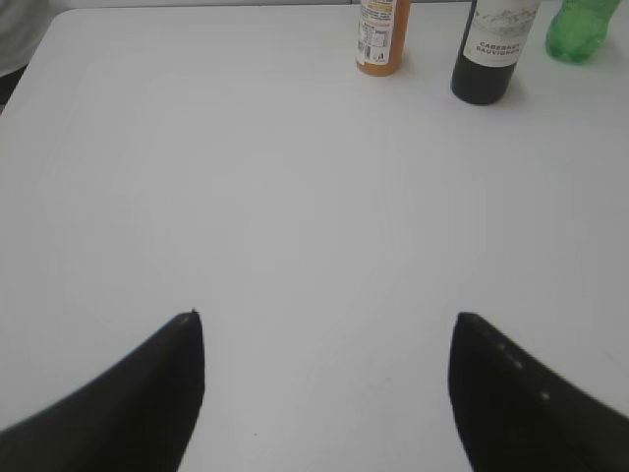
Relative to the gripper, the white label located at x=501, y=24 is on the right.
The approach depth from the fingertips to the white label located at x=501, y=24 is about 14 inches.
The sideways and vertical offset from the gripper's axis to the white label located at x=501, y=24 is 6 inches to the right and 3 inches up.
